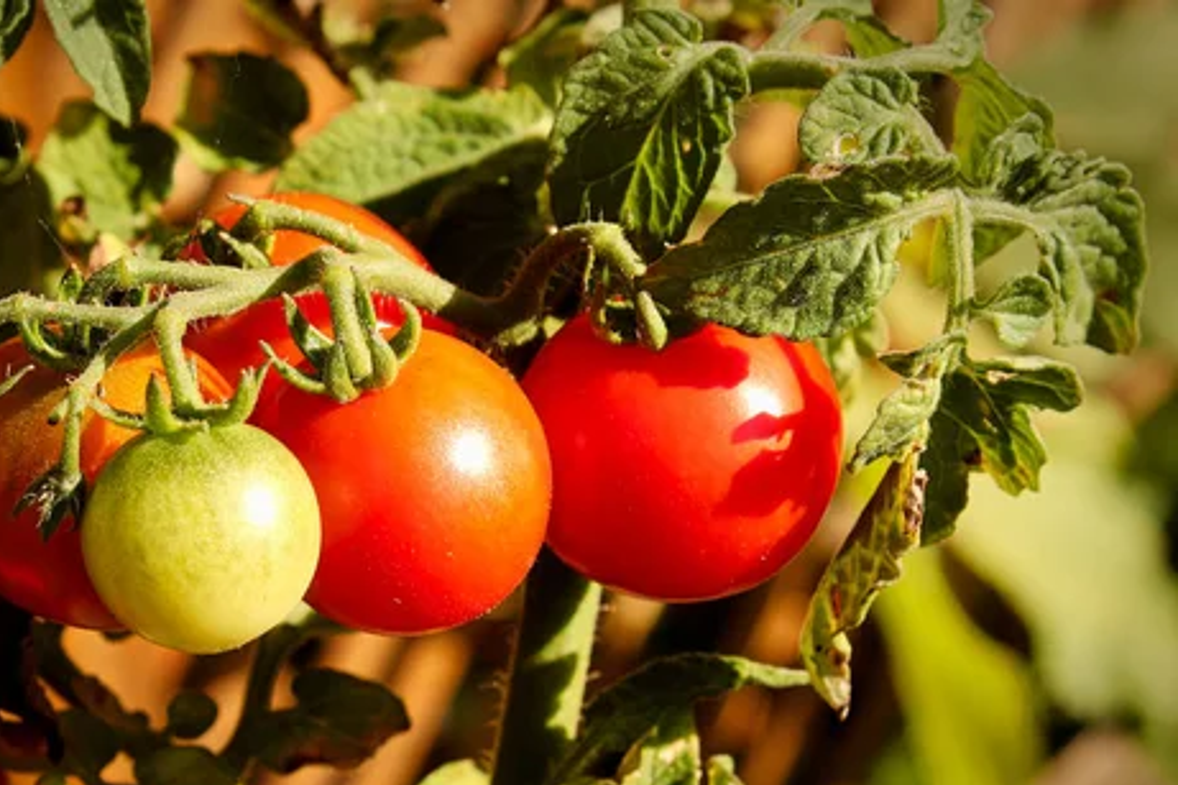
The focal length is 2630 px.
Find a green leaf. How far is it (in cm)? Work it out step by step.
Position in the image: (806, 249)
Edges: (668, 308), (954, 180)
Size in the image = sqrt((954 - 668)^2 + (308 - 180)^2) = 313 px
Actual size ≈ 4.5 cm
Depth = focal length * actual size / size in the image = 2630 * 4.5 / 313 = 37.8 cm
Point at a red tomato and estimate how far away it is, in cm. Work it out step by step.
Position in the image: (686, 456)
Edges: (550, 448), (839, 466)
Size in the image = sqrt((839 - 550)^2 + (466 - 448)^2) = 290 px
Actual size ≈ 4.4 cm
Depth = focal length * actual size / size in the image = 2630 * 4.4 / 290 = 39.9 cm
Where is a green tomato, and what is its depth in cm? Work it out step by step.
Position in the image: (203, 535)
Edges: (88, 566), (318, 507)
Size in the image = sqrt((318 - 88)^2 + (566 - 507)^2) = 237 px
Actual size ≈ 3.2 cm
Depth = focal length * actual size / size in the image = 2630 * 3.2 / 237 = 35.5 cm
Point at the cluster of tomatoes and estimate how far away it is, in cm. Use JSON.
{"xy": [341, 471], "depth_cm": 38.0}
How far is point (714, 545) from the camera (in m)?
0.401
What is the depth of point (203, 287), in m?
0.375
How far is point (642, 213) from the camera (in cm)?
40.2
